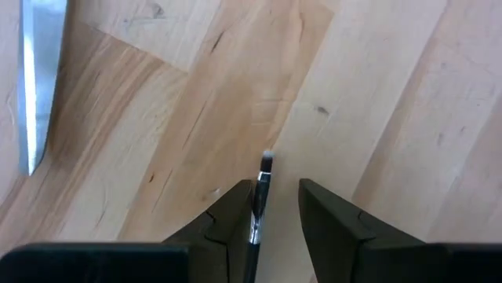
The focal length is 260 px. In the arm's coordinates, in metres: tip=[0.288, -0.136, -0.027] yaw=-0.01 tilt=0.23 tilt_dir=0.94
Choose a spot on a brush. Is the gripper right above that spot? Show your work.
Brush: pixel (259, 200)
Where the gripper would land: (276, 188)
Error right in the image ≈ -0.009 m
Error up in the image ≈ -0.001 m
Image right, in the arm's axes = (cos(yaw), sin(yaw)) = (cos(-0.01), sin(-0.01)) = (1.000, -0.010)
Image up, in the arm's axes = (-sin(yaw), cos(yaw)) = (0.010, 1.000)
Move = error right × image right + error up × image up = -0.009 × (1.000, -0.010) + (-0.001) × (0.010, 1.000) = (-0.009, -0.001) m
Goal = tip + move = (0.288, -0.136) + (-0.009, -0.001) = (0.279, -0.137) m
Length of the move = √((-0.009)² + (-0.001)²) = 0.009 m
Lined up (within 0.02 m)? 0.009 < 0.02, so yes
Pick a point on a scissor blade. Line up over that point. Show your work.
Scissor blade: pixel (39, 75)
Where the gripper would land: (276, 188)
Error right in the image ≈ -0.080 m
Error up in the image ≈ 0.045 m
Image right, in the arm's axes = (cos(yaw), sin(yaw)) = (cos(-0.01), sin(-0.01)) = (1.000, -0.010)
Image up, in the arm's axes = (-sin(yaw), cos(yaw)) = (0.010, 1.000)
Move = error right × image right + error up × image up = -0.080 × (1.000, -0.010) + 0.045 × (0.010, 1.000) = (-0.080, 0.046) m
Goal = tip + move = (0.288, -0.136) + (-0.080, 0.046) = (0.208, -0.090) m
Length of the move = √((-0.080)² + 0.046²) = 0.092 m
Lined up before the move (within 0.02 m)? 0.092 ≥ 0.02, so no
